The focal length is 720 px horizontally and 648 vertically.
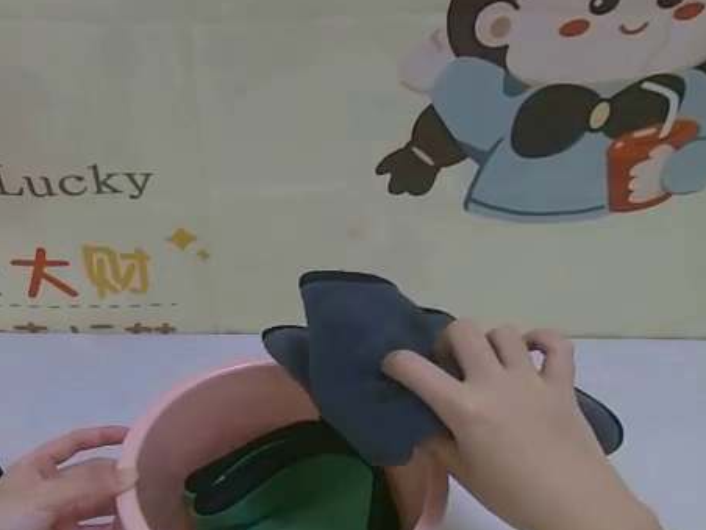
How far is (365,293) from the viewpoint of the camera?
0.375 metres

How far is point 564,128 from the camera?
0.583m

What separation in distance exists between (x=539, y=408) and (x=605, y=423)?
0.083m

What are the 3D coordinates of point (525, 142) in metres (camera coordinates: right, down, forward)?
(0.127, -0.100, 0.588)

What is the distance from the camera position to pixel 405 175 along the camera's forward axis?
0.609 m

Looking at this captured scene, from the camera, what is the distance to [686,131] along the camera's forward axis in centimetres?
60.2

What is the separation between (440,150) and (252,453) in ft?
0.977

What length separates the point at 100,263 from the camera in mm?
642

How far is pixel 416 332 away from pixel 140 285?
362 millimetres

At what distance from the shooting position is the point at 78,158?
1.851 ft

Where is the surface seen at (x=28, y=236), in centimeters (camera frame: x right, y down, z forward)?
(-28.5, -3.0, 61.4)

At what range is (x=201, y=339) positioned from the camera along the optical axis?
2.325ft

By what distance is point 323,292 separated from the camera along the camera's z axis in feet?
1.207

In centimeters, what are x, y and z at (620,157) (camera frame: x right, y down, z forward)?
(20.1, -8.8, 60.6)

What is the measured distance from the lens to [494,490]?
12.76 inches
